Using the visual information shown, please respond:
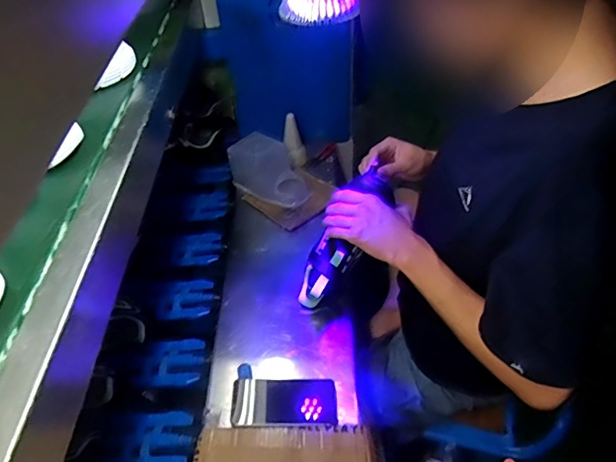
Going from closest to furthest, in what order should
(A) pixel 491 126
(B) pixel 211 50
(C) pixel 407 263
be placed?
(A) pixel 491 126 < (C) pixel 407 263 < (B) pixel 211 50

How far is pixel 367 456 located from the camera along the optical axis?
67.8 cm

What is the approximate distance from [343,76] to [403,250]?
2.067 ft

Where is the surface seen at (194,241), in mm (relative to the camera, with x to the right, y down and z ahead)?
(-268, 25, 1118)

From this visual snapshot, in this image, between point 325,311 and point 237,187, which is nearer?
point 325,311

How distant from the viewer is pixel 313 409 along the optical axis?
2.404 feet

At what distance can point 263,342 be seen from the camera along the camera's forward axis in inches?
33.19

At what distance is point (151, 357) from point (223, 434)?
9.16 inches

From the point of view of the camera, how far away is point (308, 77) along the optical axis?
117.3 cm

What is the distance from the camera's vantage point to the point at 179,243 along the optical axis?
1100mm

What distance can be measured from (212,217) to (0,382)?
79.8 centimetres

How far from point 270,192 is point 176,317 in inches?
13.64

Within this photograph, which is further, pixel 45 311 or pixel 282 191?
pixel 282 191

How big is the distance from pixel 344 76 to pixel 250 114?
0.835ft

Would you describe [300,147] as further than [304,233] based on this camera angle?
Yes

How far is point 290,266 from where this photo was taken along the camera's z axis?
95.1cm

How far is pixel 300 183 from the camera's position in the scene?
1.112 metres

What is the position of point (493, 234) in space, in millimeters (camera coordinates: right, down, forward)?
(253, 5, 678)

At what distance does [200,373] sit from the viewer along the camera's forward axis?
815 millimetres

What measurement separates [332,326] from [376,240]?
0.211 metres

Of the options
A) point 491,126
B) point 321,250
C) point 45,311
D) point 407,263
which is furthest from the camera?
point 321,250

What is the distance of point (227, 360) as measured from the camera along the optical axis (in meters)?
0.819

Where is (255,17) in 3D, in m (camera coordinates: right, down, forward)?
(-0.118, -0.478, 1.069)
